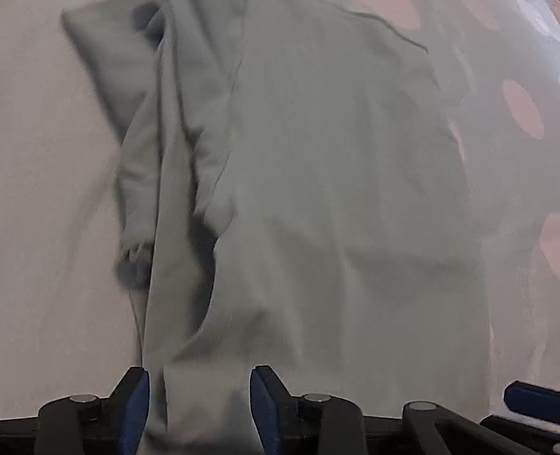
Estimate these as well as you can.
closest between pixel (402, 371) and pixel (24, 252) ... Pixel (24, 252)
closest between pixel (546, 172) and pixel (556, 94) ... Pixel (546, 172)
closest between pixel (351, 377) and pixel (443, 82) ... Pixel (351, 377)
pixel (424, 262) range from camera ... 28.3cm
distance from pixel (24, 252) to pixel (424, 262) ... 22.1cm
Euclidean distance pixel (402, 371) to pixel (546, 172) ... 28.8cm
